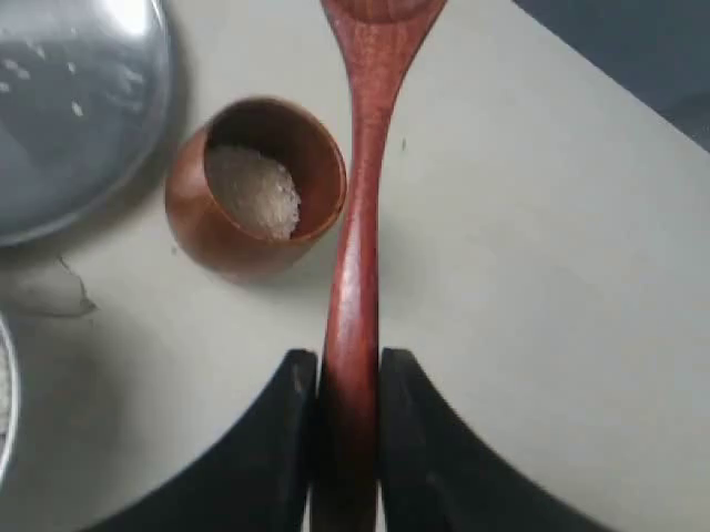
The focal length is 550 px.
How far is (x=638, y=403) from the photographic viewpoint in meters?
0.41

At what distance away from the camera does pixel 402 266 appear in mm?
347

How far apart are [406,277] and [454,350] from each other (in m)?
0.06

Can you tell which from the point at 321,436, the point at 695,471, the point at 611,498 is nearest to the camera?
the point at 321,436

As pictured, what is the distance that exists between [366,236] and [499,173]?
0.32 m

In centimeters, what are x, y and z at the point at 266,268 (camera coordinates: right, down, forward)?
(-3.9, 1.1, 24.5)

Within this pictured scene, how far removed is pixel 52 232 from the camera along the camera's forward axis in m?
0.26

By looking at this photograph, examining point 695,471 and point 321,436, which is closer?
point 321,436

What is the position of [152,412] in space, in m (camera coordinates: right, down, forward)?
(-0.096, 0.081, 0.263)

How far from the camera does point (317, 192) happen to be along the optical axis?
0.878 feet

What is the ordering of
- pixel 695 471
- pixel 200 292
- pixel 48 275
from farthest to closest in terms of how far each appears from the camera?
pixel 695 471 > pixel 200 292 > pixel 48 275

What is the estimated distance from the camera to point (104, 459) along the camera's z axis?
0.25 m

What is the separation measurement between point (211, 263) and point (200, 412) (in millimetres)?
79

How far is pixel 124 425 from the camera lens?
0.26m

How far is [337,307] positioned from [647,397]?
15.74 inches

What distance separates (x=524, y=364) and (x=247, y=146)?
0.23 metres

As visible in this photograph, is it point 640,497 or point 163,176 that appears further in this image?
point 640,497

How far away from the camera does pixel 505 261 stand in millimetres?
389

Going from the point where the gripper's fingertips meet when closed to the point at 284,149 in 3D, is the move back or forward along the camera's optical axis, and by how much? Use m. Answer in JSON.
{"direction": "forward", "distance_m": 0.150}

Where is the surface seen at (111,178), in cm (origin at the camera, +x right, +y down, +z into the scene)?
(-11.7, -3.1, 26.5)

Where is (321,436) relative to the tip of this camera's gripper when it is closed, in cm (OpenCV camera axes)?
(-0.5, 0.3, -1.9)

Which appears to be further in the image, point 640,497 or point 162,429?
point 640,497

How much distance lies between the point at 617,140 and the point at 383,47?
1.386ft

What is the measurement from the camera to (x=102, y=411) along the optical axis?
253 millimetres

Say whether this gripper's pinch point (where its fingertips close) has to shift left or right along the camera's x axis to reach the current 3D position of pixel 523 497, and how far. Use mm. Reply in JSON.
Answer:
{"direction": "right", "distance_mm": 21}

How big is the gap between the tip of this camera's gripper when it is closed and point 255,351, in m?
0.18

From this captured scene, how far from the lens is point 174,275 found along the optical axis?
281 millimetres
